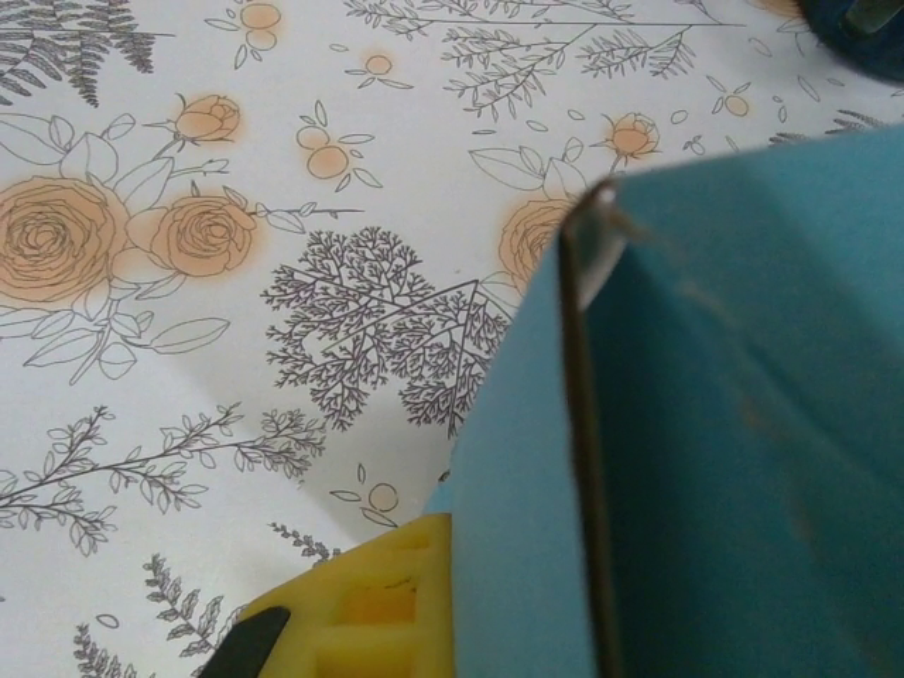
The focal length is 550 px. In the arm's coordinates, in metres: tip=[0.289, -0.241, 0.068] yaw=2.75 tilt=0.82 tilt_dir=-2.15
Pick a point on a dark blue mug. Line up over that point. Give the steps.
Dark blue mug: at (865, 28)
Going straight down, the gripper lands at: (429, 541)
Offset right in the picture ≈ 0.150 m
Offset up in the picture ≈ 0.167 m
Picture right, in the arm's axes = (cos(yaw), sin(yaw)) = (cos(2.75), sin(2.75)) = (-0.924, 0.382)
Picture up, in the arm's axes = (-sin(yaw), cos(yaw)) = (-0.382, -0.924)
Move = offset right × picture right + offset up × picture up = 0.150 × (-0.924, 0.382) + 0.167 × (-0.382, -0.924) = (-0.202, -0.097) m
New position = tip + move = (0.289, -0.241) + (-0.202, -0.097) = (0.087, -0.338) m
Distance to move = √((-0.202)² + (-0.097)²) = 0.224 m
Already lined up (within 0.02 m)? 0.224 ≥ 0.02, so no
